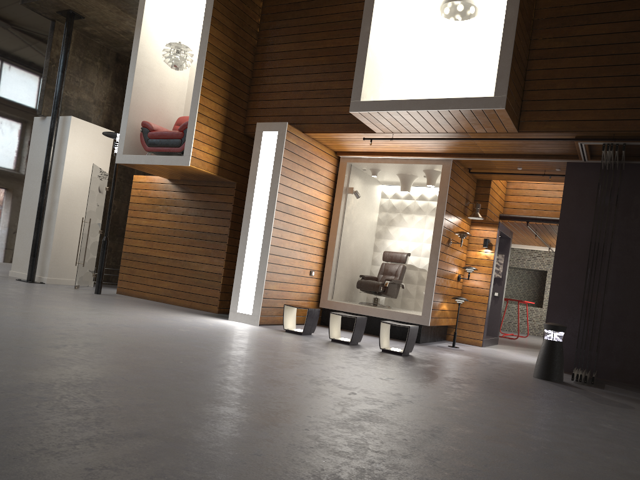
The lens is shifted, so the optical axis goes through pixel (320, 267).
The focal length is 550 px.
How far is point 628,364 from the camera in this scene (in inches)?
298

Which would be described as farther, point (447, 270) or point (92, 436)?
point (447, 270)

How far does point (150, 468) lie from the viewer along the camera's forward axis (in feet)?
7.25

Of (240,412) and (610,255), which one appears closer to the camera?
(240,412)

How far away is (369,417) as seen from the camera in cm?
356

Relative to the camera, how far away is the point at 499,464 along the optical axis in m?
2.94

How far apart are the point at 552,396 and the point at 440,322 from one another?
12.7ft

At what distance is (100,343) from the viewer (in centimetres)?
488

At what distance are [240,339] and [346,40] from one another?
4.97 meters

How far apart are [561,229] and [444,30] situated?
3.54 m

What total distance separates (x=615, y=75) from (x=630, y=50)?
0.32 metres

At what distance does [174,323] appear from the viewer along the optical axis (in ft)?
23.3

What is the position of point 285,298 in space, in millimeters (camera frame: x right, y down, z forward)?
(-553, 491, 8828)

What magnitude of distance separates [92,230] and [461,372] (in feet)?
24.9

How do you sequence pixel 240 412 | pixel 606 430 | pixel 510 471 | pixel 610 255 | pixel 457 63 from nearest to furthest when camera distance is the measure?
pixel 510 471, pixel 240 412, pixel 606 430, pixel 610 255, pixel 457 63

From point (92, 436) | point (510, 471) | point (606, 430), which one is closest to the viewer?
point (92, 436)

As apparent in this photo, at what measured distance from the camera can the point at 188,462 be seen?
91.6 inches

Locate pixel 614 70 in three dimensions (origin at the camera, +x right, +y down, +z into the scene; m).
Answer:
(3.56, -2.38, 6.68)

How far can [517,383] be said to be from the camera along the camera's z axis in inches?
239

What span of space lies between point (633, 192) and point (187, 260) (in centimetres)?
703

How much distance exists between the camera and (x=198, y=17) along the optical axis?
1006cm

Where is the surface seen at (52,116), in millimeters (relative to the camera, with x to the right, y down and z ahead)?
(-4976, -2814, 10310)

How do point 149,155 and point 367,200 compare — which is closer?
point 149,155
